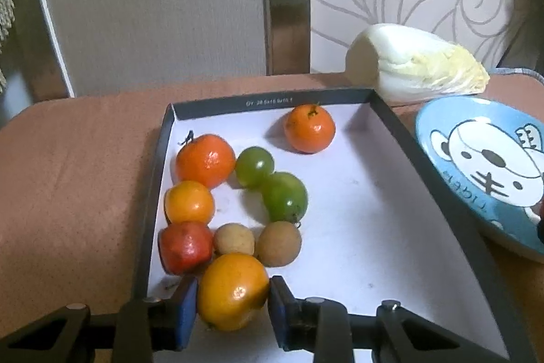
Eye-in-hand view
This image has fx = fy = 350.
With the gripper opened to 0.081m, will the yellow-orange fruit at (x=232, y=289) fit between the fingers? True or false? -> true
Calculate the distance from the red fruit at (x=186, y=248) to the black-walled tray at (x=152, y=210). -> 0.032m
how far apart the smaller orange fruit at (x=188, y=202) and the orange tangerine at (x=205, y=160) -> 0.034m
The lone tangerine at (x=310, y=128) to the rust-coloured tablecloth at (x=49, y=200), how far? -> 0.214m
